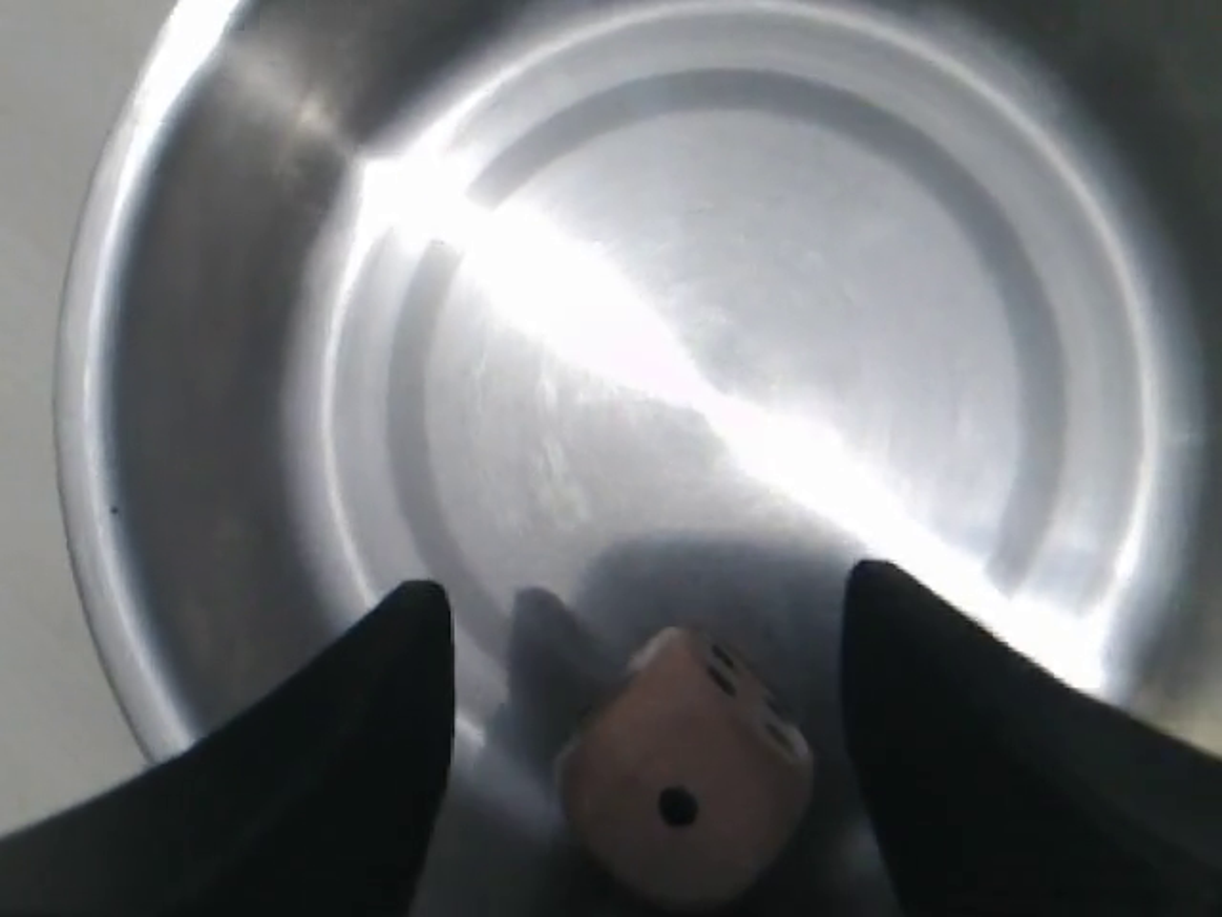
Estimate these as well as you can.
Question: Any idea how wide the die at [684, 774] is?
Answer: approximately 2.9 cm

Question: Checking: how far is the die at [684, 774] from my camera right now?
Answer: approximately 12.3 cm

